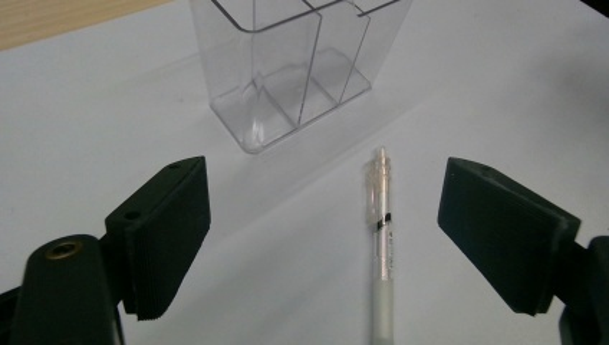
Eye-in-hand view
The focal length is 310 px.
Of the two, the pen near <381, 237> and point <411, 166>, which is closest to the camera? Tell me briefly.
The pen near <381, 237> sits closer.

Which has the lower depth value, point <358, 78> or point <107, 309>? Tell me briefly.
The nearer one is point <107, 309>.

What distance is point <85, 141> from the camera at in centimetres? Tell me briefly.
Somewhere near 20.9 centimetres.

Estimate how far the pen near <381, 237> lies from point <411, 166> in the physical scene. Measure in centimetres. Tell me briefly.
Best guess: 6.4 centimetres.

